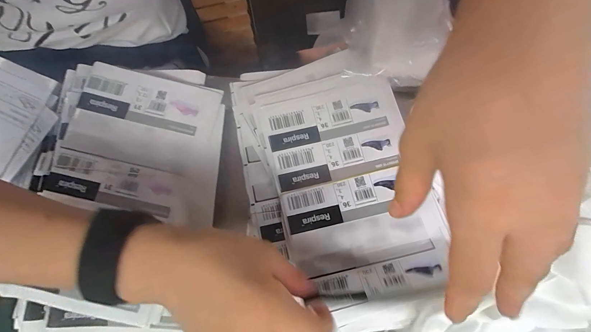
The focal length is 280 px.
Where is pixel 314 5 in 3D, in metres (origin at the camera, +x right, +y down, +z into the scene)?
(0.087, -0.718, 1.235)

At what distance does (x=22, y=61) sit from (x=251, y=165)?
282 mm

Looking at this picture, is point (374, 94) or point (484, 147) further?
point (374, 94)

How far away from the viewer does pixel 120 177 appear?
10.87 inches

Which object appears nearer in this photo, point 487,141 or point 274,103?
point 487,141

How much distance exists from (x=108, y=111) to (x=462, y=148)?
318mm

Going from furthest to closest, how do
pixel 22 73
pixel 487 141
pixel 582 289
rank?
pixel 22 73 → pixel 582 289 → pixel 487 141

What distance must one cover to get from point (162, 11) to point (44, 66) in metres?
0.15

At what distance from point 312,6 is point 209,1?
804 mm

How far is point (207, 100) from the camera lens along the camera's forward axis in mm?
300

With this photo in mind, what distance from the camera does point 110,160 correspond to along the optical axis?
278 mm

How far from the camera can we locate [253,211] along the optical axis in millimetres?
288

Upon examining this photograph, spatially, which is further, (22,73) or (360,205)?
(22,73)

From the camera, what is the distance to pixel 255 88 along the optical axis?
0.32 metres

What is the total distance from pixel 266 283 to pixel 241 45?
51.6 centimetres

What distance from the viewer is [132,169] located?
0.28 meters

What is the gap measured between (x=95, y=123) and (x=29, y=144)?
0.08 m

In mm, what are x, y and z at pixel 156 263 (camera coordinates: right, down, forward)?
(-87, 61, 175)

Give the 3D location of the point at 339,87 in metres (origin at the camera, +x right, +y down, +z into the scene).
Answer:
(0.049, -0.086, 0.303)

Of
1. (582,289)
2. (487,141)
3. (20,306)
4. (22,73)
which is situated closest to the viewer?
(487,141)

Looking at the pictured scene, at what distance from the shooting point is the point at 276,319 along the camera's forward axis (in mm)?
156

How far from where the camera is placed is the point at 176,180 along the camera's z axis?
0.28m

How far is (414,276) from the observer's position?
236 mm
